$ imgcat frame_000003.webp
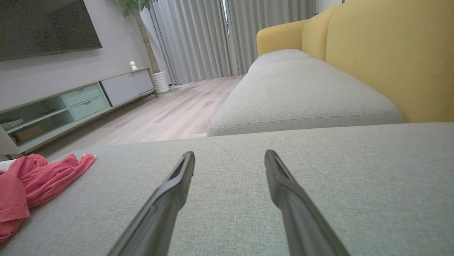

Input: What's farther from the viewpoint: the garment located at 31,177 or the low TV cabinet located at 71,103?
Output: the low TV cabinet
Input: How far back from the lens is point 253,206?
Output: 19.3 cm
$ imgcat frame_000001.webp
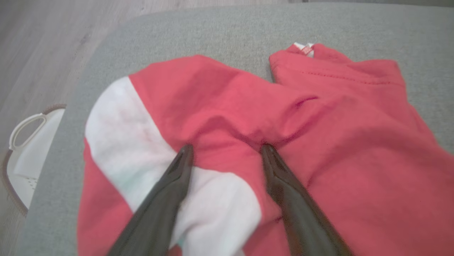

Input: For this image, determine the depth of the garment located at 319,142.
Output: 10.2 cm
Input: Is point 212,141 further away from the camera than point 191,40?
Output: no
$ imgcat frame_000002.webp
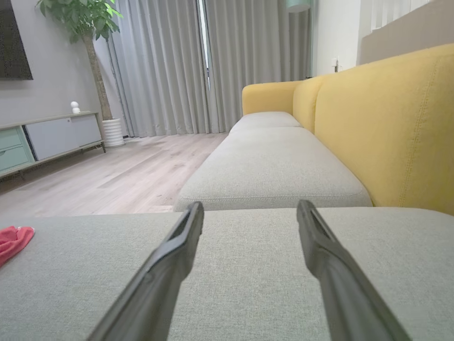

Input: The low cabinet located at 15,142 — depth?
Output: 201.1 cm
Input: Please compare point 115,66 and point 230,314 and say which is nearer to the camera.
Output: point 230,314
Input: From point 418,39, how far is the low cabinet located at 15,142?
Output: 276.2 cm
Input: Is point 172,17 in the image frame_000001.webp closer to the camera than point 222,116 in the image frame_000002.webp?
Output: yes
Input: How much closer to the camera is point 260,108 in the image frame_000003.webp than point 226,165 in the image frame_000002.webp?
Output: 26.6 cm
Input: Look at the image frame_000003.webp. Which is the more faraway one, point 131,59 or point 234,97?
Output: point 131,59
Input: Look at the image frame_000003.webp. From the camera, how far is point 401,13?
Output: 45.8 cm
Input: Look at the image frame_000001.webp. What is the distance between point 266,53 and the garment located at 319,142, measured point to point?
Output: 11.0 cm
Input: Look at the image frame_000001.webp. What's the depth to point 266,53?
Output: 17.0 cm
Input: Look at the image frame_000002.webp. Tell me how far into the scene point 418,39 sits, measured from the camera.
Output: 92.5 cm
